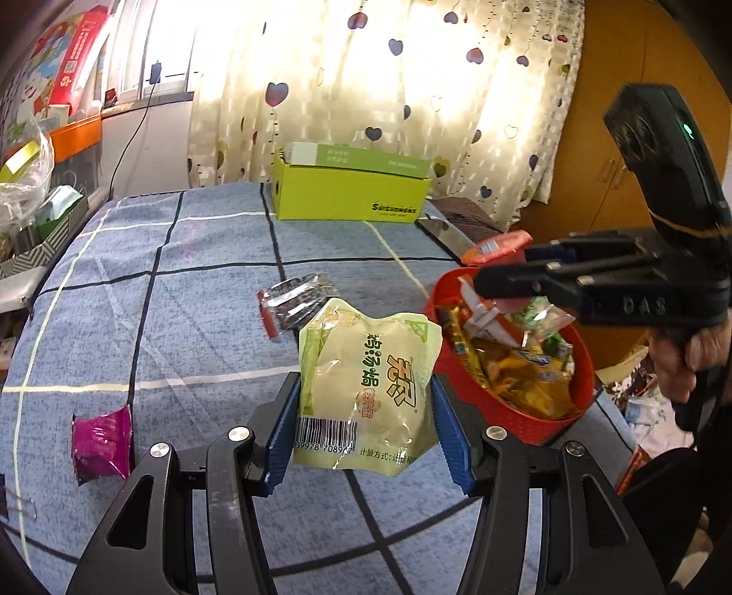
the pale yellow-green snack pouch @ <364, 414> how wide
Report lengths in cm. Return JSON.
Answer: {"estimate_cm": 4.8}
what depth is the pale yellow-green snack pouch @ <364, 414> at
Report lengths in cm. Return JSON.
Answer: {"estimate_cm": 9.5}
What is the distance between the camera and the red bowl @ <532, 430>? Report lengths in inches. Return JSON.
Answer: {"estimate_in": 7.3}
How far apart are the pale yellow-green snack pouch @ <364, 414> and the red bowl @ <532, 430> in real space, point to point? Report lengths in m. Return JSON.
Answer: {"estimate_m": 0.178}
